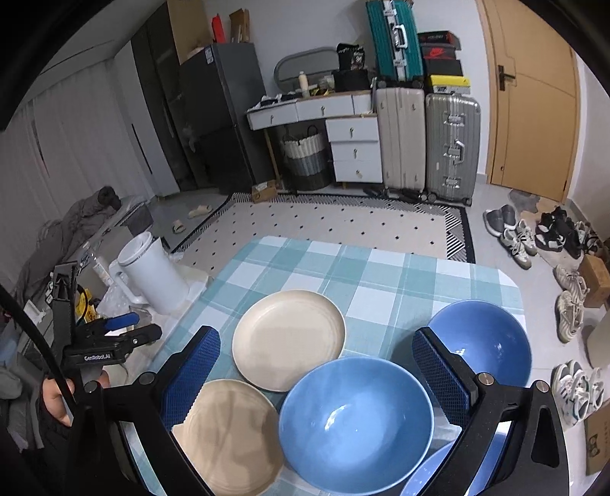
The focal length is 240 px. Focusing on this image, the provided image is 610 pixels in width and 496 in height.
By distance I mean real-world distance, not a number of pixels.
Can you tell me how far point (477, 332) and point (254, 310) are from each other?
0.43m

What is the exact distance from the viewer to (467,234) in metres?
1.28

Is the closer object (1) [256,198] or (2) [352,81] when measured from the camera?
(2) [352,81]

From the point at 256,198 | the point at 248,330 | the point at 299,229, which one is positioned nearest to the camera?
the point at 248,330

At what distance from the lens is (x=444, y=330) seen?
32.3 cm

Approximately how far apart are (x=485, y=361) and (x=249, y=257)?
0.61 metres

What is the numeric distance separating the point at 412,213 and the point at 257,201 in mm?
1343

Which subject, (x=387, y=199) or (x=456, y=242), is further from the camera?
(x=387, y=199)

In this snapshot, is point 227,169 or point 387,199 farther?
point 227,169

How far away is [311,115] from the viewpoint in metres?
1.55

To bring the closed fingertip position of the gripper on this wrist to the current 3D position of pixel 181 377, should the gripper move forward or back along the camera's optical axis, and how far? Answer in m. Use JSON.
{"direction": "back", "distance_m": 0.056}

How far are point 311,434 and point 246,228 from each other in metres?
1.67

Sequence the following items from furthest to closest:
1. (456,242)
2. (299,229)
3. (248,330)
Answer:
(299,229), (456,242), (248,330)

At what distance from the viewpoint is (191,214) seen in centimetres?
215.7

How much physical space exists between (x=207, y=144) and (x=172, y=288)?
2.09 meters

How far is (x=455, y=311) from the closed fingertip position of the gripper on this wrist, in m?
0.29

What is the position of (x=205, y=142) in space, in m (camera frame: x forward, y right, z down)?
(2.067, -1.197, -1.293)

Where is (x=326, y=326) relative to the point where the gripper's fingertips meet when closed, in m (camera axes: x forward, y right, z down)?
(0.310, 0.017, 0.086)

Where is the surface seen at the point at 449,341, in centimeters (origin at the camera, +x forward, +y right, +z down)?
(32.8, 22.2, 13.1)

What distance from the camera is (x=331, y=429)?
289 mm

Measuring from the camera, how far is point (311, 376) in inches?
11.31

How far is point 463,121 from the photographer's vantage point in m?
1.09

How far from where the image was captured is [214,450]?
271 mm

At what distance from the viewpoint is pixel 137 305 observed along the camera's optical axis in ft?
2.16

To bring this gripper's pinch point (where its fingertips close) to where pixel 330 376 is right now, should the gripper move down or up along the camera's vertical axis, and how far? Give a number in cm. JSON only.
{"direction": "down", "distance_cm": 12.2}

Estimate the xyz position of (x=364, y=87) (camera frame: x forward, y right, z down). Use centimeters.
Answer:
(131.2, 34.4, -126.2)

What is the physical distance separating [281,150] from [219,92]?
0.87 meters
